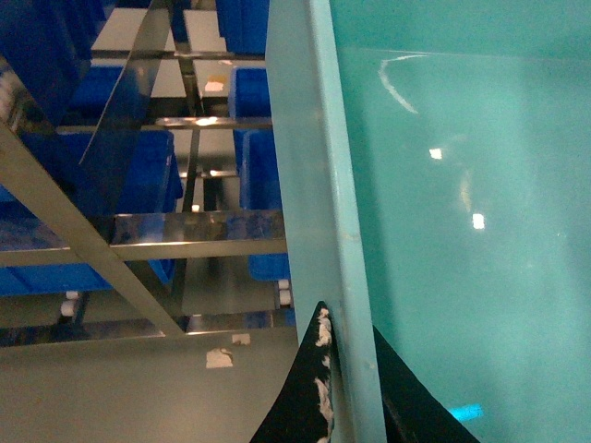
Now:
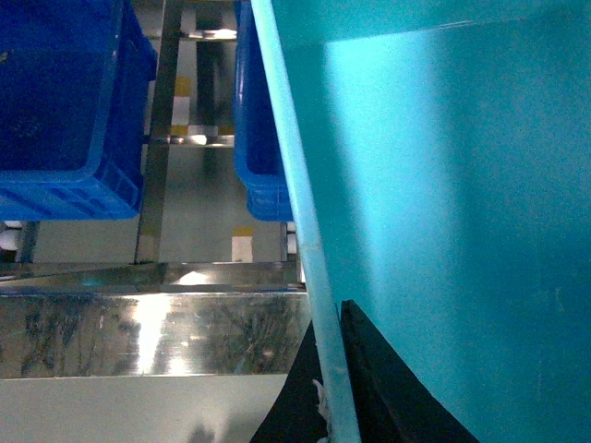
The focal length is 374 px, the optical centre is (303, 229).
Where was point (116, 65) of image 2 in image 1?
[168, 180]
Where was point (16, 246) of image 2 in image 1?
[73, 313]
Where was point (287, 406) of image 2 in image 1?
on the gripper
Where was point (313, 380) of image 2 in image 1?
on the gripper
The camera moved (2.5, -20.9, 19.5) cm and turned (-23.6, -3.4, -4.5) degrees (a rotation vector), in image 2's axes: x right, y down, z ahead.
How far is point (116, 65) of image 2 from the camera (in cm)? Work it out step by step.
In image 1: (168, 180)
Lens distortion: small
Corrected for the turn = (168, 180) rotated by (23.6, 3.4, 4.5) degrees = (185, -5)
Parallax in y = -5 - 65 = -70 px
Pixels from centre = -5 - 229 = -234 px
Depth = (focal length * move down - pixels from centre * move ahead) / parallax = (374 * (-20.9) - (-234) * 19.5) / (-70) = (-7816.6 - (-4563)) / (-70) = -3253.6 / (-70) = 46.5 cm
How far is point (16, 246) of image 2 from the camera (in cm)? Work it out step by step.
In image 1: (73, 313)
Lens distortion: small
Corrected for the turn = (73, 313) rotated by (23.6, 3.4, 4.5) degrees = (102, 140)
Parallax in y = 140 - 246 = -106 px
Pixels from centre = 140 - 229 = -89 px
Depth = (focal length * move down - pixels from centre * move ahead) / parallax = (374 * (-20.9) - (-89) * 19.5) / (-106) = (-7816.6 - (-1735.5)) / (-106) = -6081.1 / (-106) = 57.4 cm
